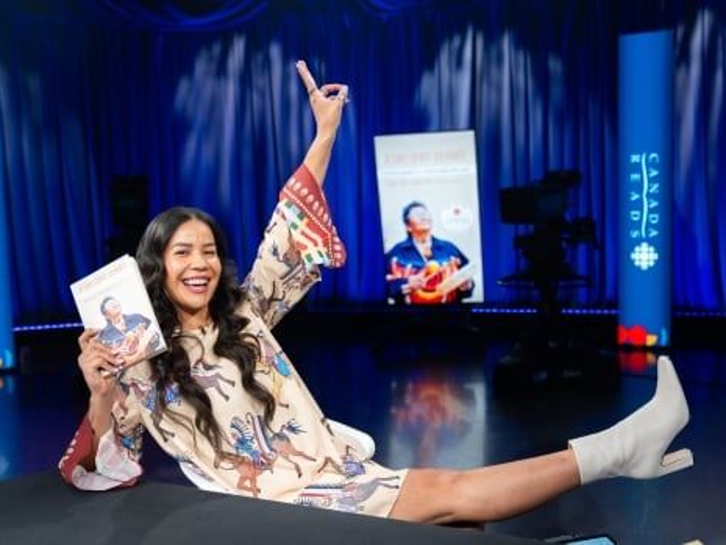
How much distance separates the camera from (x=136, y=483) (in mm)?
1475

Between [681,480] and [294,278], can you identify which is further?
[681,480]

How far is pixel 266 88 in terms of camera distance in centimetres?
742

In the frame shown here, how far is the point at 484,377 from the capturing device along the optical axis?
4835 millimetres

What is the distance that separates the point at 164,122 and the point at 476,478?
6189mm

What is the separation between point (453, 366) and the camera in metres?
5.17

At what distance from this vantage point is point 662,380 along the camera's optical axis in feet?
6.77

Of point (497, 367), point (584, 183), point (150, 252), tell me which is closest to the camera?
point (150, 252)

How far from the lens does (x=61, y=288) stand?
7206 millimetres

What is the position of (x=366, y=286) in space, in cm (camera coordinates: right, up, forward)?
(3, -12, 721)

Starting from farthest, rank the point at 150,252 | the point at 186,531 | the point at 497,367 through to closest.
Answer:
the point at 497,367 → the point at 150,252 → the point at 186,531

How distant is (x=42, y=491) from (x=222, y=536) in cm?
43

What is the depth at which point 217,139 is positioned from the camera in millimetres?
7528

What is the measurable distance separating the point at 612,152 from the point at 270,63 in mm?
2961

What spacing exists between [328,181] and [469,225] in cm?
185

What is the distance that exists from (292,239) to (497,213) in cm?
480

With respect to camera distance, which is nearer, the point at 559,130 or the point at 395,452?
the point at 395,452

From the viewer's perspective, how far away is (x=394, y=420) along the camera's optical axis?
12.9 feet

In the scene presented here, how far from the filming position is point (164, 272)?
1.94 metres

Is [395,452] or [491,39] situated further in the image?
[491,39]

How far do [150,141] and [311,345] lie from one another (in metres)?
2.60

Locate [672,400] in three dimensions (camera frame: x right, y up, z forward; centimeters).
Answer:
(73, -30, 205)

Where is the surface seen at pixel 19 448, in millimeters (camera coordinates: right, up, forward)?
(-1448, -744, 3687)
